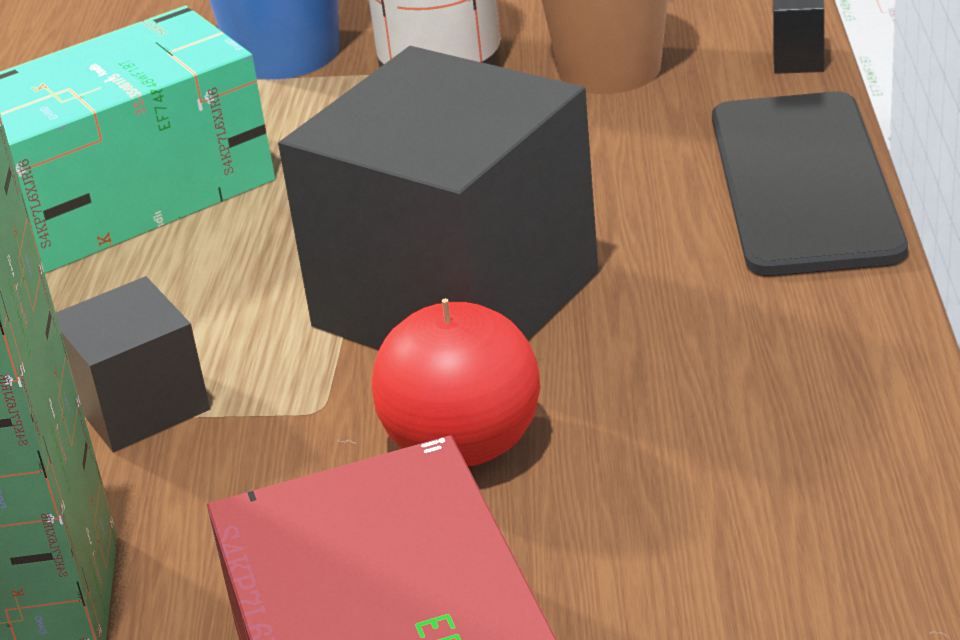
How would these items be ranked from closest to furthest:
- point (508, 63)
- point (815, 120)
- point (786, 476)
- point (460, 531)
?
point (460, 531) → point (786, 476) → point (815, 120) → point (508, 63)

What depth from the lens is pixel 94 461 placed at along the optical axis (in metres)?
0.719

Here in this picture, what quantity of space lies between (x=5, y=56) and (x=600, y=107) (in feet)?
1.181

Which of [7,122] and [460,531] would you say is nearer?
[460,531]

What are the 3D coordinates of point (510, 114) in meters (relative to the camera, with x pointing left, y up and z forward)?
(-0.013, 0.086, 0.793)

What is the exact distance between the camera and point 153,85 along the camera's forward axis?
89.7 cm

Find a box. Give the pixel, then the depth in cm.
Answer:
(442, 196), 75.3 cm

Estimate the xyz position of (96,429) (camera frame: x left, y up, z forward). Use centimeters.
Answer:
(16.2, -4.6, 80.0)

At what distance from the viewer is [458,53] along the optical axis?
997 millimetres

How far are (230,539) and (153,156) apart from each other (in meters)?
0.315

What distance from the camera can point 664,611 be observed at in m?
0.684

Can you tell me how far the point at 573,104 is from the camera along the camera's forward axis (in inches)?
31.59

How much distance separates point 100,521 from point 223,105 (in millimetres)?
272

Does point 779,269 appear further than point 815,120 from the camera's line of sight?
No

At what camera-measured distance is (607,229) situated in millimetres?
892

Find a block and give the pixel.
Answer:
(133, 363)

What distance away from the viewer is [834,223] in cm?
86.3

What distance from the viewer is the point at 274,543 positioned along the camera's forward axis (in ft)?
2.102

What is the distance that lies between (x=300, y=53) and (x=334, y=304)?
25.2 cm
